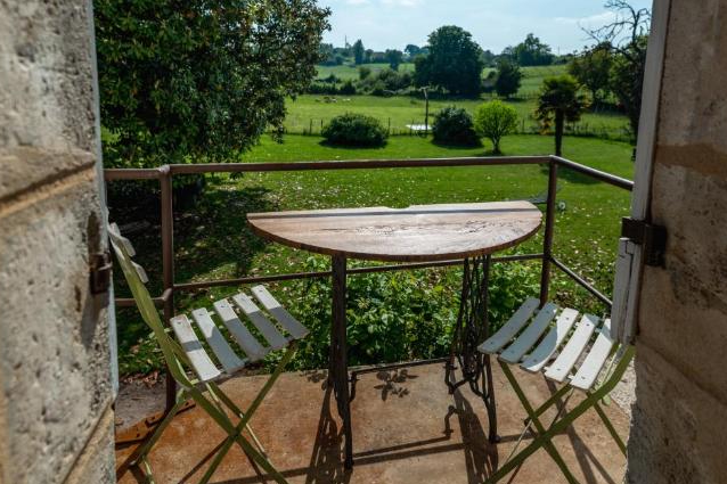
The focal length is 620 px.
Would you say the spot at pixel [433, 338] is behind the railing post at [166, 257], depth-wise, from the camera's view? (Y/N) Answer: Y
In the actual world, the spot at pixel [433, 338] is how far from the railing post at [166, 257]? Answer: Approx. 149.3 cm
